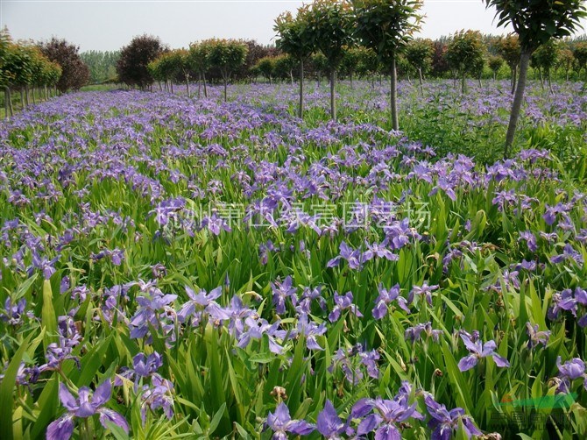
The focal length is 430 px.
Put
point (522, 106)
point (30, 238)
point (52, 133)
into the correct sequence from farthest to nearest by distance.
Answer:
1. point (522, 106)
2. point (52, 133)
3. point (30, 238)

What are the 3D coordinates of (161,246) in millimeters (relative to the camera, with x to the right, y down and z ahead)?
(-900, 182, 2961)

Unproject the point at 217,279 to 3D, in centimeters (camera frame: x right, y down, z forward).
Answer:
(-46, 36, 262)

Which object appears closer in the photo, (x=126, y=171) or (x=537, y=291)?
(x=537, y=291)

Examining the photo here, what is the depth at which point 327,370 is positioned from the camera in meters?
1.67

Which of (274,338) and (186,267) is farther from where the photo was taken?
(186,267)

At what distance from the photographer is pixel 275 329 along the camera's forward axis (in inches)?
64.7

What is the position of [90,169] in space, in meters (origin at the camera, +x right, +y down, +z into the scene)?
(-2.48, -0.62, 5.31)

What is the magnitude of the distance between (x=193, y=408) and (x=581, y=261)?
2.20 meters

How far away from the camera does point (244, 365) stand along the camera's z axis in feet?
5.51

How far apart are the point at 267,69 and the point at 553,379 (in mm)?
36893

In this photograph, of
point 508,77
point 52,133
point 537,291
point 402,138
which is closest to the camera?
point 537,291

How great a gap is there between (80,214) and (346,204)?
8.03 feet

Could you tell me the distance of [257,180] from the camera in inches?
164

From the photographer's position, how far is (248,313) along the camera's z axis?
1.70m

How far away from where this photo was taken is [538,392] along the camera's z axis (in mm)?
1611

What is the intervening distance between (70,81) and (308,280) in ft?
142

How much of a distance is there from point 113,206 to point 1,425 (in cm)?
306

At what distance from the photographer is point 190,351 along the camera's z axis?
168 cm

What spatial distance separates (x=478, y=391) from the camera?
175 cm

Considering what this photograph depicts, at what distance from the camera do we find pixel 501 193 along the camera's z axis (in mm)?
3453

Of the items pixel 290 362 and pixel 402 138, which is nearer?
pixel 290 362

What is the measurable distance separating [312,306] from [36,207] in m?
3.23
